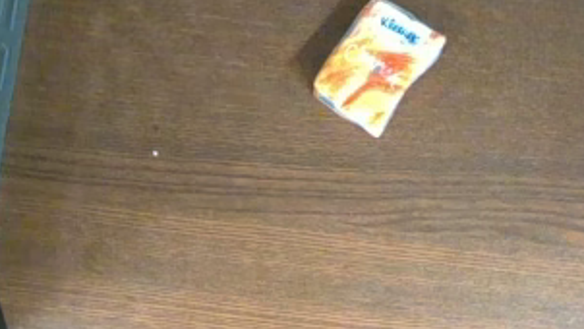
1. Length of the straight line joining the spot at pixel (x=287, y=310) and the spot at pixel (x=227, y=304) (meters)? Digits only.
0.037
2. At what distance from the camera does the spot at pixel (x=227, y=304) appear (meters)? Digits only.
0.404
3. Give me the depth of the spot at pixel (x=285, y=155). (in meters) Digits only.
0.412
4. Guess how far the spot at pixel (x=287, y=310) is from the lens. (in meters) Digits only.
0.403
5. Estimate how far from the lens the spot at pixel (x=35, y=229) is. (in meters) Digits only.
0.410
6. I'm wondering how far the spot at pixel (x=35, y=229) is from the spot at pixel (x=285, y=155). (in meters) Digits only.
0.164
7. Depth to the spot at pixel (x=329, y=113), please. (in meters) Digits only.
0.413
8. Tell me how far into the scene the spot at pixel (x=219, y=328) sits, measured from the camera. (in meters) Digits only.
0.403
